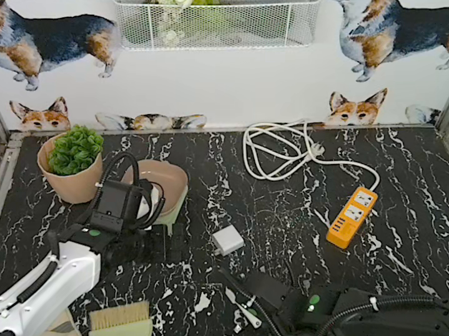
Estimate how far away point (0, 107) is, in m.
1.21
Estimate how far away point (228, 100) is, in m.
1.23
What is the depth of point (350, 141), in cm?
122.7
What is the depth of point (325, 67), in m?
1.14
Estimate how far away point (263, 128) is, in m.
1.24
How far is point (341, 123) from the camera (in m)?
1.29
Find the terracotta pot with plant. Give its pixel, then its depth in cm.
(71, 161), 102.1 cm
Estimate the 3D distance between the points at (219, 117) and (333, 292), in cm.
71.1
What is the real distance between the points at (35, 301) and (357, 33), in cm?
90.0
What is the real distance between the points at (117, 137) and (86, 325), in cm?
51.8
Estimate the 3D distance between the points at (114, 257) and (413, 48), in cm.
87.2
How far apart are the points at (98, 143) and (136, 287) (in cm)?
32.5
